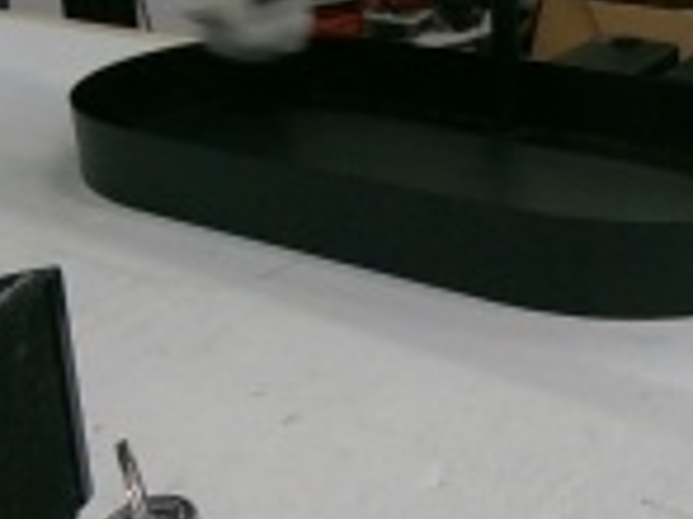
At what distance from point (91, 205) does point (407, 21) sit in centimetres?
256.6

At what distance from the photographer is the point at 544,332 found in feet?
0.91

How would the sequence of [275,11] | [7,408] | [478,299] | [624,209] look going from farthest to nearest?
[275,11]
[624,209]
[478,299]
[7,408]

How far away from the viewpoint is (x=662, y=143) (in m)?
0.40

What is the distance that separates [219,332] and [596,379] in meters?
0.10

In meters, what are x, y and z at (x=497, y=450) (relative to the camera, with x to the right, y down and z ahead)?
(0.034, 0.043, 0.228)

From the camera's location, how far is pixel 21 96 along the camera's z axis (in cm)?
52.5

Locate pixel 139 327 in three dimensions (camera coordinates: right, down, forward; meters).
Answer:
(-0.056, 0.019, 0.290)

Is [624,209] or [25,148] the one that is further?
[25,148]

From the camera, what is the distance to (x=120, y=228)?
35.9 cm

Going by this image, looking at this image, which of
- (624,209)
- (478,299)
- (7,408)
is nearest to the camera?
(7,408)

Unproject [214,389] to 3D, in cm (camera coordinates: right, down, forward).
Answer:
(-3.2, 3.2, 25.9)

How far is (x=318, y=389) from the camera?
0.840 ft

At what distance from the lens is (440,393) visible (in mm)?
252

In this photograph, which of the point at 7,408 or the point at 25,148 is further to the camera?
the point at 25,148

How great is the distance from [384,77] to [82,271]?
19.1 cm

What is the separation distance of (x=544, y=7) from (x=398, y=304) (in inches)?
96.01

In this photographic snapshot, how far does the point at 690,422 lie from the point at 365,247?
0.390ft

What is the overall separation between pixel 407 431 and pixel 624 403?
0.05m

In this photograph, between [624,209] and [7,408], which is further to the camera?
[624,209]

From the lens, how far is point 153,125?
1.502 ft

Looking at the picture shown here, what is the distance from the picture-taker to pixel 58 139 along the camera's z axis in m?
0.46

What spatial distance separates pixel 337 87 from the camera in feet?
1.58
